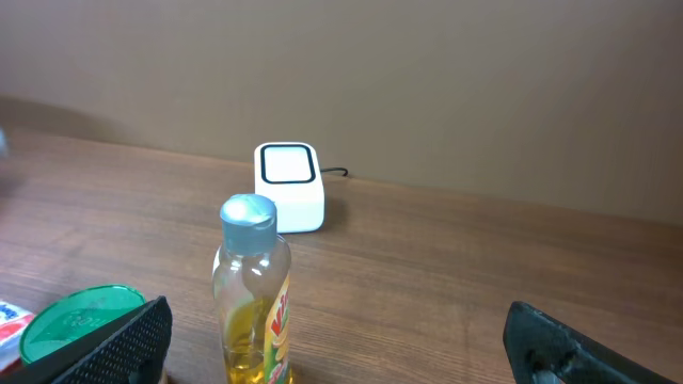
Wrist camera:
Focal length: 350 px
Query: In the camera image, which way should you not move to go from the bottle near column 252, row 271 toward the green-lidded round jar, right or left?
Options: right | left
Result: right
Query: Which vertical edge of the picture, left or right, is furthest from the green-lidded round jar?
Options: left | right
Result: right
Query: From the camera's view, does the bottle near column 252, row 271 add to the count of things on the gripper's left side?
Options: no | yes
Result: yes
